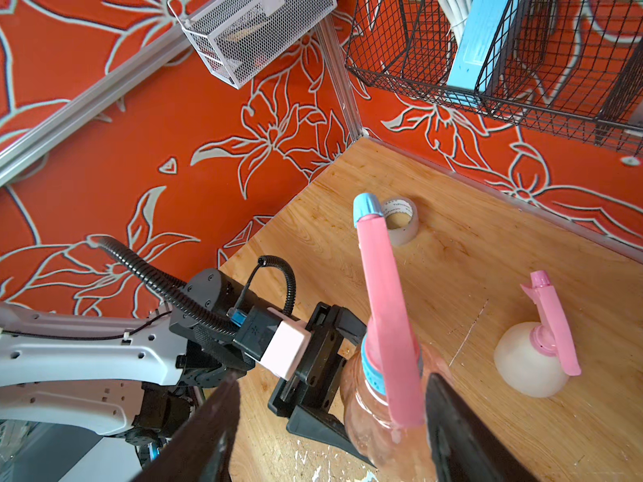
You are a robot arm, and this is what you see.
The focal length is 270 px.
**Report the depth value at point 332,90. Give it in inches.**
30 in.

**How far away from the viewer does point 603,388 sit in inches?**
14 in.

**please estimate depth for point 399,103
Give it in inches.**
25 in.

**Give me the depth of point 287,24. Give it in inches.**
19 in.

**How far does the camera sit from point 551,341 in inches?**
10 in.

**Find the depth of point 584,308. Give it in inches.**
16 in.

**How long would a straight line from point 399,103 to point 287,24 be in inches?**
12 in.

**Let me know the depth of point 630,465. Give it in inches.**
12 in.

